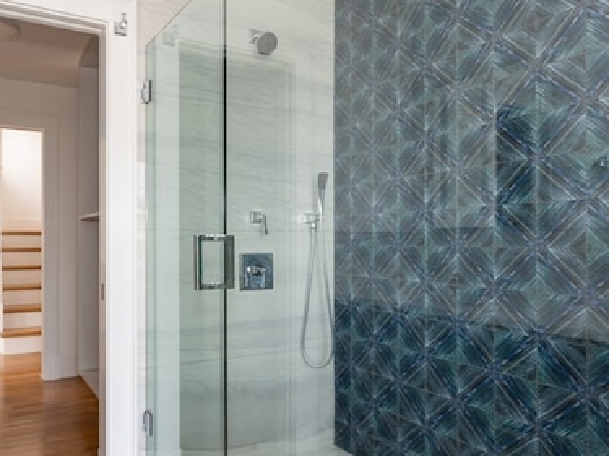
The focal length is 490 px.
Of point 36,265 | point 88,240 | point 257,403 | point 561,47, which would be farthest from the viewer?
point 36,265

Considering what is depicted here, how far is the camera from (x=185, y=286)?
6.56 feet

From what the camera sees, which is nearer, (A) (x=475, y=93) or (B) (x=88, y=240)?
(A) (x=475, y=93)

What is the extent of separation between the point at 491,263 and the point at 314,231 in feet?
2.07

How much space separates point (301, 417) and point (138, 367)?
0.74 m

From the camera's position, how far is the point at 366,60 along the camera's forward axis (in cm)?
197

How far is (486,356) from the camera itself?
1813 millimetres

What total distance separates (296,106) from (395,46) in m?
0.42

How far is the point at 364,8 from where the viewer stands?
197cm

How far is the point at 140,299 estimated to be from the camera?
2131 mm

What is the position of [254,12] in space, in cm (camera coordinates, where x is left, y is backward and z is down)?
(20, -187, -82)

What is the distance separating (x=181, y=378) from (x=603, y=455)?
1463mm

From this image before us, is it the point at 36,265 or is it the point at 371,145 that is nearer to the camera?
the point at 371,145

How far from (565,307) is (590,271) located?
132 mm

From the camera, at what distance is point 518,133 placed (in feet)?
5.47

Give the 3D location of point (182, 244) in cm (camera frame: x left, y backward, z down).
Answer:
(51, -200, 7)

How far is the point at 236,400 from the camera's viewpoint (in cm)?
183

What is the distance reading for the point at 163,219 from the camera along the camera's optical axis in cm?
212

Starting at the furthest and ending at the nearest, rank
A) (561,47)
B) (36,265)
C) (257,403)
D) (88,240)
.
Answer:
(36,265) > (88,240) > (257,403) > (561,47)

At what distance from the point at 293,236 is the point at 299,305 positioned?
0.30 metres

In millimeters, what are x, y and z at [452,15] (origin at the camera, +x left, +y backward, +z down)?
(-498, -1811, -738)

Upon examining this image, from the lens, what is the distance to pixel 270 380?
1956 mm

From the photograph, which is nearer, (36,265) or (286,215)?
(286,215)
